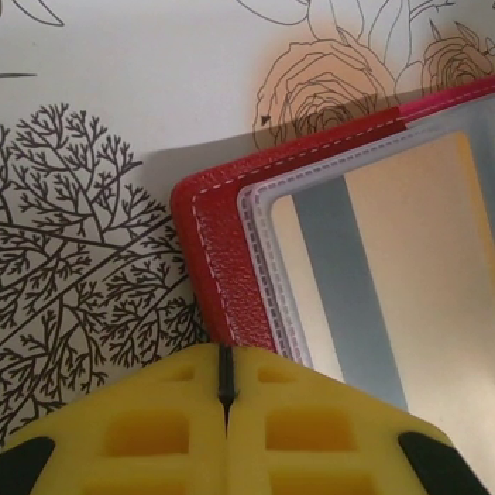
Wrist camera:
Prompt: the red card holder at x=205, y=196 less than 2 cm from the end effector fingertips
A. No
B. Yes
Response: A

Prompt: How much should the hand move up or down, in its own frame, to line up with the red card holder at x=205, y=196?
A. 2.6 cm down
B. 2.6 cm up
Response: B

